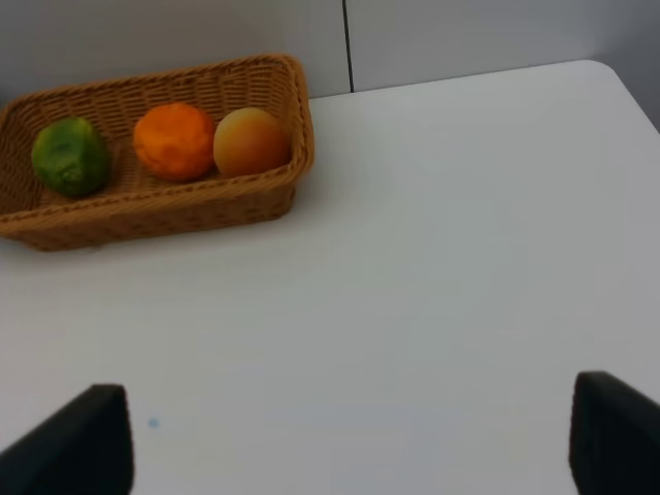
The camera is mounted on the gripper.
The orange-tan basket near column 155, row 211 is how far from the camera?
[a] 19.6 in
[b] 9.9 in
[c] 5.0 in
[a] 19.6 in
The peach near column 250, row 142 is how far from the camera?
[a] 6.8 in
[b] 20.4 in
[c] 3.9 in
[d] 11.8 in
[b] 20.4 in
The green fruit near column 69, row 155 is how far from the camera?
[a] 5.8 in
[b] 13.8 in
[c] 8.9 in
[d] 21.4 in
[d] 21.4 in
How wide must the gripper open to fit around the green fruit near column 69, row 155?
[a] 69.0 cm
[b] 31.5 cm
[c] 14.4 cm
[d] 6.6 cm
[d] 6.6 cm
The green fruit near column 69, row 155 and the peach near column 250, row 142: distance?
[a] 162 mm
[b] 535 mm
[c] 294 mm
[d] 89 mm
[a] 162 mm
